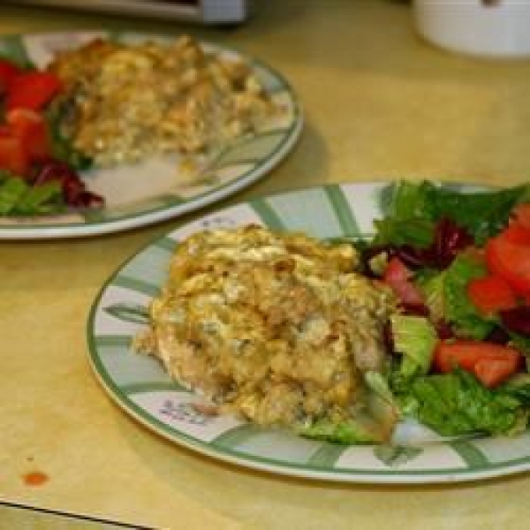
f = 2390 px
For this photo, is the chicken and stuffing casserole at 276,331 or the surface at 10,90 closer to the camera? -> The chicken and stuffing casserole at 276,331
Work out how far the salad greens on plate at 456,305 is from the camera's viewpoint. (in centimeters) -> 100.3 centimeters
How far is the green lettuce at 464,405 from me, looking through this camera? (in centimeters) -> 96.3 centimeters
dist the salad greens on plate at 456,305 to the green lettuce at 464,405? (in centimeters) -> 5.7 centimeters
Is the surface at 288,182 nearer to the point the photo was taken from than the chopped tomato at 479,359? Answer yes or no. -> No
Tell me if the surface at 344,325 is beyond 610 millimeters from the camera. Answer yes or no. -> Yes
